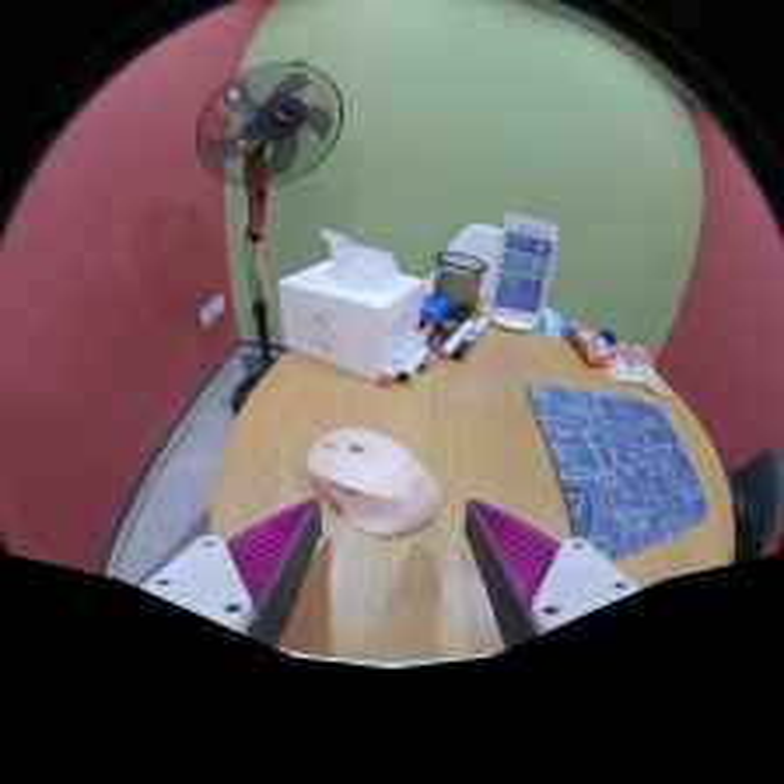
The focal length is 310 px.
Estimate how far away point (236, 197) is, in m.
1.054
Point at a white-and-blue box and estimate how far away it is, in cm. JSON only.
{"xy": [526, 267], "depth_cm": 44.3}
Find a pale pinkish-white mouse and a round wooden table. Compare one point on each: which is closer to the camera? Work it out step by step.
Pale pinkish-white mouse: at (369, 481), depth ≈ 20.5 cm
Round wooden table: at (421, 404), depth ≈ 33.2 cm
Depths: 20.5 < 33.2
Answer: pale pinkish-white mouse
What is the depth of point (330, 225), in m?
1.131
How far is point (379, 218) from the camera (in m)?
1.101
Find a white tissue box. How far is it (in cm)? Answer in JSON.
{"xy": [351, 306], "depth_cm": 30.7}
